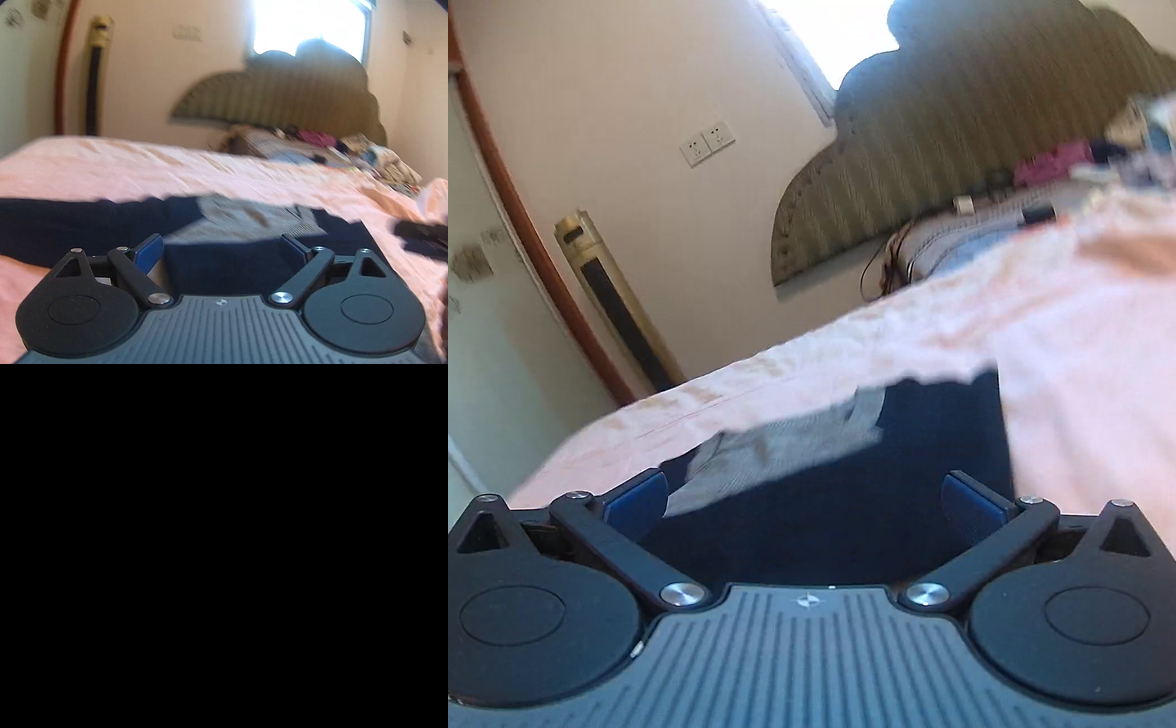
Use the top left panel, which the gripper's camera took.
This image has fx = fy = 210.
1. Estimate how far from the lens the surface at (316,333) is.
41 mm
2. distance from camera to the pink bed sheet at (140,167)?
402 mm
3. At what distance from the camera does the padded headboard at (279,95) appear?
1223 mm
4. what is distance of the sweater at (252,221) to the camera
314 mm
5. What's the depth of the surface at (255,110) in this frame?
1241 mm
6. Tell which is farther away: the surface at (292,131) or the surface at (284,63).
the surface at (292,131)
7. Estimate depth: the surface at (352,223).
343 mm
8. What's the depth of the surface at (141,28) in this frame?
885 mm
